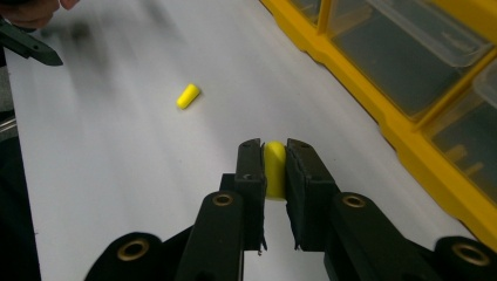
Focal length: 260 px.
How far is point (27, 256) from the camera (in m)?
0.259
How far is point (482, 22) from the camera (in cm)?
11.5
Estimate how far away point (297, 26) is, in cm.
24.9
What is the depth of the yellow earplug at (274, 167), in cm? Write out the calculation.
Real size: about 2.1 cm
Opposite edges: (274, 141), (274, 199)
Size in the image = 199 - 141 = 58 px
Depth = focal length * real size / size in the image = 260 * 2.1 / 58 = 9.4 cm
